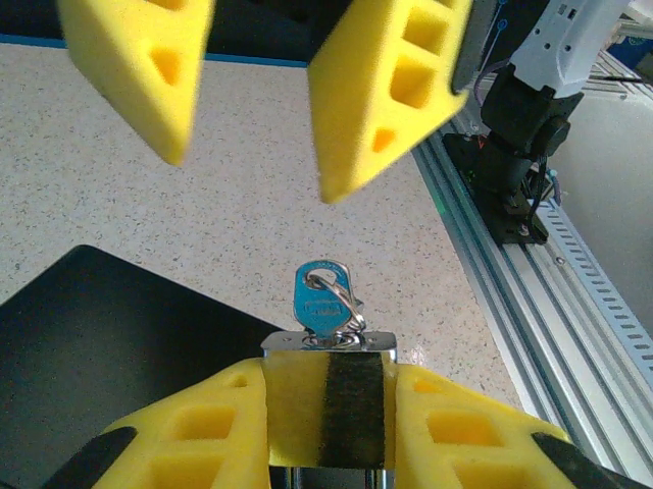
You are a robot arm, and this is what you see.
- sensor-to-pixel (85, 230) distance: 0.37m
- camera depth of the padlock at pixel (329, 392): 0.08m
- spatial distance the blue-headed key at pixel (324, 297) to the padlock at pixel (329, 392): 0.02m
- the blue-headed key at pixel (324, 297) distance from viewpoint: 0.09m
